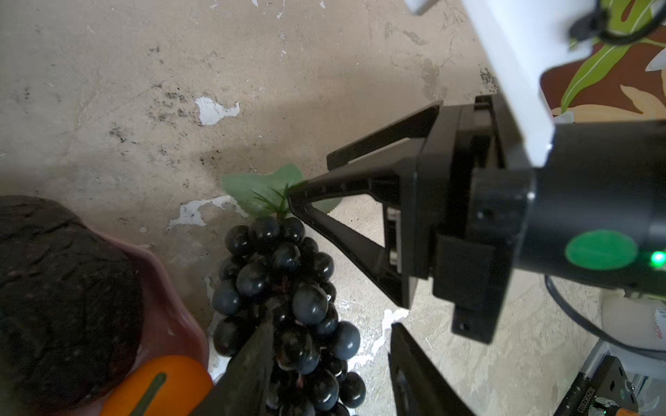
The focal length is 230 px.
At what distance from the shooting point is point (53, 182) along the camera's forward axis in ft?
0.427

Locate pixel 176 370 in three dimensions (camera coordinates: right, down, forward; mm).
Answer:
(-68, 68, 103)

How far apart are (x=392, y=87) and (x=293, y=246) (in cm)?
21.1

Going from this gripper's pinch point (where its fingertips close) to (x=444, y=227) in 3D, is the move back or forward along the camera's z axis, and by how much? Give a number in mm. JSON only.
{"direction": "back", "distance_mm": 21}

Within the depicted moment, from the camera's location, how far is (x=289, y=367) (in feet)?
0.377

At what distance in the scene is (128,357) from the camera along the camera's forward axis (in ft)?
0.313

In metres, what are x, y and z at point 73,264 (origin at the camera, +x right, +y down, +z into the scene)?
(-0.094, 0.020, 0.084)

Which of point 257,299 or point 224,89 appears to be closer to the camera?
point 257,299

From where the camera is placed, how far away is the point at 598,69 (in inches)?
16.01

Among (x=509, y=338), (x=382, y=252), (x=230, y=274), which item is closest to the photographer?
(x=382, y=252)

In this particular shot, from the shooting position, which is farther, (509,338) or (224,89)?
(509,338)

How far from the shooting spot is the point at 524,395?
0.248m

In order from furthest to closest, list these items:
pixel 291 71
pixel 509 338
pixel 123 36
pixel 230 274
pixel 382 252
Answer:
pixel 509 338
pixel 291 71
pixel 123 36
pixel 230 274
pixel 382 252

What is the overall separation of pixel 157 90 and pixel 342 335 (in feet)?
0.627

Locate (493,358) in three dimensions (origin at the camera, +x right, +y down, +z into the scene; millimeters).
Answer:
(166, 147, 240)

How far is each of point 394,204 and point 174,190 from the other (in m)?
0.145

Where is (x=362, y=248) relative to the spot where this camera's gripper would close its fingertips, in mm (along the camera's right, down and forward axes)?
(15, -31, 22)

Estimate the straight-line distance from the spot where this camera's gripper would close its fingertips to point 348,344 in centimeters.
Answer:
3.6

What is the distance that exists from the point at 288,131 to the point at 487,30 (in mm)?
154

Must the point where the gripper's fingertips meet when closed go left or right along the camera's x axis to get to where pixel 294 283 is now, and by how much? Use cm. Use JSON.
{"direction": "left", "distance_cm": 2.0}

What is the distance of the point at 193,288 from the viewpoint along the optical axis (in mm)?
147

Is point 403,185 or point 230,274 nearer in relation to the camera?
point 403,185

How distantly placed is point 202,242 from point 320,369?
103 millimetres

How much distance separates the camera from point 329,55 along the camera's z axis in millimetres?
230

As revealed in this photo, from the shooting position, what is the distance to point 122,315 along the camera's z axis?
0.304ft

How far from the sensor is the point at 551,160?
77mm

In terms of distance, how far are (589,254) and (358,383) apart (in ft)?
0.423
